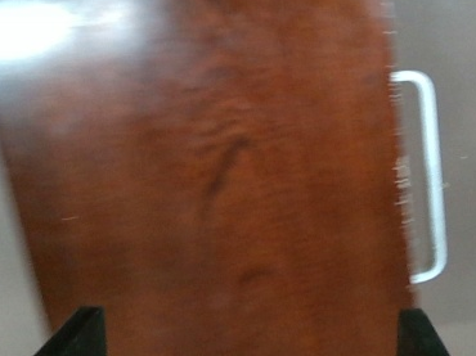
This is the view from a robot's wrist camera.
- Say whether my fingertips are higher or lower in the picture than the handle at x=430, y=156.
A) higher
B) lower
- B) lower
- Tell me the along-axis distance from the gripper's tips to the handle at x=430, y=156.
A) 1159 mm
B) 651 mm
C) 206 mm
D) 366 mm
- D) 366 mm
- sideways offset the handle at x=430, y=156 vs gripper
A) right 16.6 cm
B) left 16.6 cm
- A) right 16.6 cm
